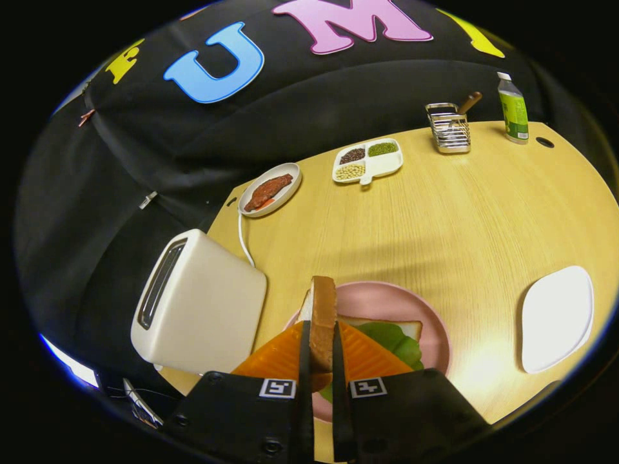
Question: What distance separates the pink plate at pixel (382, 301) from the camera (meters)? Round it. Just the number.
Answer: 0.22

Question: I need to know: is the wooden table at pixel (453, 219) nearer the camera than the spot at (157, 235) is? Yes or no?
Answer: yes

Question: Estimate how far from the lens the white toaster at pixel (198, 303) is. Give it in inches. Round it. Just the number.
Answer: 8

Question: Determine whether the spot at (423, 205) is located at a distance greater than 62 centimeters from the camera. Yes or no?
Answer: no

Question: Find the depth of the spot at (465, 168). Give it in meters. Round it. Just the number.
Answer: 0.29

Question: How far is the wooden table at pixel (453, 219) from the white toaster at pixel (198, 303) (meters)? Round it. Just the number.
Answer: 0.36

